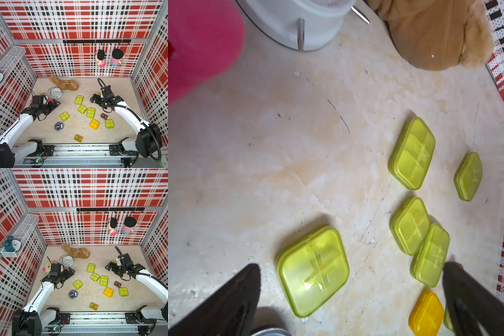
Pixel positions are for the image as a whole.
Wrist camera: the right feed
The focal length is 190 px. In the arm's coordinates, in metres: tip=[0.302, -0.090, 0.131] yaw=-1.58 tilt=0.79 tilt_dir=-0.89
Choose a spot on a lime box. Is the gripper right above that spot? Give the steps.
Lime box: at (313, 270)
Going straight down, the gripper lands at: (275, 220)
Error right in the image: about 0.032 m
Error up in the image: about -0.051 m
Image right, in the arm's axes = (cos(yaw), sin(yaw)) = (cos(-1.58), sin(-1.58)) = (-0.009, -1.000)
Image up, in the arm's axes = (-sin(yaw), cos(yaw)) = (1.000, -0.009)
Move = error right * image right + error up * image up = 0.032 * (-0.009, -1.000) + (-0.051) * (1.000, -0.009) = (-0.051, -0.032) m
New position = tip + move = (0.302, -0.090) + (-0.051, -0.032) = (0.251, -0.122) m
Distance to move = sqrt((-0.051)^2 + (-0.032)^2) = 0.060 m
Lined up (within 0.02 m)? 0.060 >= 0.02, so no
